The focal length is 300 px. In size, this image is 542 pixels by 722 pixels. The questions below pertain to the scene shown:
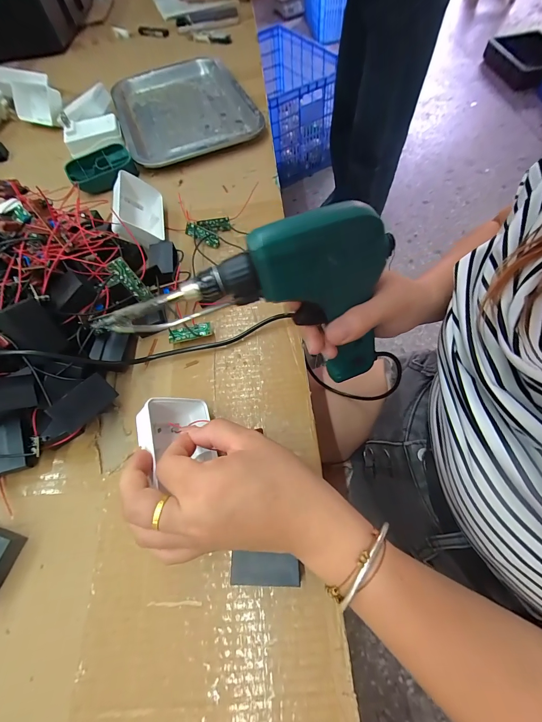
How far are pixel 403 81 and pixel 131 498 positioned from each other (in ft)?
4.321

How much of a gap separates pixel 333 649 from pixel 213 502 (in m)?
0.138

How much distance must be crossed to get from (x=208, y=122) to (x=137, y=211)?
0.794ft

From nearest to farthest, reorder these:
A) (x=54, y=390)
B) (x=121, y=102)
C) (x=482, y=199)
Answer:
(x=54, y=390) → (x=121, y=102) → (x=482, y=199)

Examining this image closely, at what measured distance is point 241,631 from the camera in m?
0.204

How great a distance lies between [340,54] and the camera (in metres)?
1.045

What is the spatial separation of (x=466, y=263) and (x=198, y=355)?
0.256 m

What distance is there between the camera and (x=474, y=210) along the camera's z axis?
61.11 inches

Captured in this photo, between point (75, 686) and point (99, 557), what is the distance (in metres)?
0.073

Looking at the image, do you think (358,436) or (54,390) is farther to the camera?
(358,436)

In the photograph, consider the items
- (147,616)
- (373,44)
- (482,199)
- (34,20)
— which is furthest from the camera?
(482,199)

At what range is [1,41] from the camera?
707mm

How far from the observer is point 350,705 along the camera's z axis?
185 millimetres

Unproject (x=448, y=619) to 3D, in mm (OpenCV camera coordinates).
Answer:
(97, 142, 163)

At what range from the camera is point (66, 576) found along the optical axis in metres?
0.229

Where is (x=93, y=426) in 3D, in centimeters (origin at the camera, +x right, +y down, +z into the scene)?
(-16.6, 6.1, 28.0)

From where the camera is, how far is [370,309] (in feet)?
0.706

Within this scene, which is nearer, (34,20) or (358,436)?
(358,436)

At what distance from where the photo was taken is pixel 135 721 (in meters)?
0.189

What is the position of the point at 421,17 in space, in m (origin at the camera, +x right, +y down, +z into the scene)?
(0.416, -0.952, 0.827)

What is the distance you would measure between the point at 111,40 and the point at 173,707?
1255 millimetres

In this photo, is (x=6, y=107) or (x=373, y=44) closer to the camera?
(x=6, y=107)

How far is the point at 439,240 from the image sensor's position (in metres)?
1.446
